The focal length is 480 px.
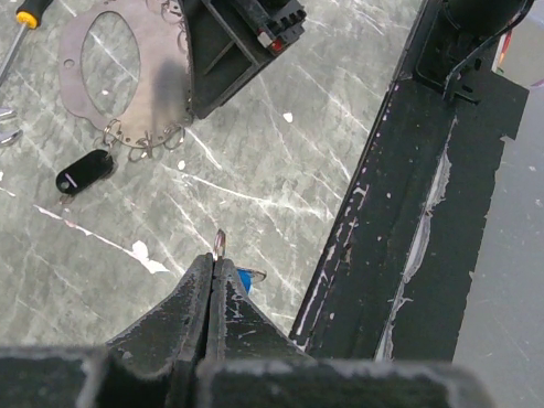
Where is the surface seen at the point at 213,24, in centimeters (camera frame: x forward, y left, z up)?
(33.1, 4.1, 12.5)

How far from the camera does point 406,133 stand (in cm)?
44.4

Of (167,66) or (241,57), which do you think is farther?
(167,66)

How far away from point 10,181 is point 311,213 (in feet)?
0.789

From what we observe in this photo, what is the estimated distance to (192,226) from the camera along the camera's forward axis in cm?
37.1

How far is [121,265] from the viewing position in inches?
13.72

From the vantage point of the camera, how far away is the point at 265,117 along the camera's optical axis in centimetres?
42.3

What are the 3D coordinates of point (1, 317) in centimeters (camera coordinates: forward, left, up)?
(31.7, 18.9, -7.9)

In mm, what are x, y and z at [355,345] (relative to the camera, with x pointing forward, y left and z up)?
(360, -62, -106)

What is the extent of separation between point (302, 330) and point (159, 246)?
12.5 cm

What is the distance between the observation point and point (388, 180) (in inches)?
16.59

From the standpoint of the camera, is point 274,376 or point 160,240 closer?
point 274,376

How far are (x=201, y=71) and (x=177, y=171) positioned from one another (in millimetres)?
84

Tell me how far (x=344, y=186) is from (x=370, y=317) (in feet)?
0.362

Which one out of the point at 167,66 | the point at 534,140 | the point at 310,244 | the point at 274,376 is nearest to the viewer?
the point at 274,376

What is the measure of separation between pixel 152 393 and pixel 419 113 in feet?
1.475

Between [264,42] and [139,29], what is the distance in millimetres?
173

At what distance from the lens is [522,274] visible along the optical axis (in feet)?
1.344

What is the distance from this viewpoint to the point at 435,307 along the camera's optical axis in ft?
1.250

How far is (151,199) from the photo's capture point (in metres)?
0.373

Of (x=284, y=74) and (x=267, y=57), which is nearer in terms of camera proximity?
(x=267, y=57)

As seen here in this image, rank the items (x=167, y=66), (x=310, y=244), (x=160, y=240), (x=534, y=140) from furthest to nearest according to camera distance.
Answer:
(x=534, y=140), (x=167, y=66), (x=310, y=244), (x=160, y=240)

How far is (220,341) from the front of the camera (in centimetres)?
8.2
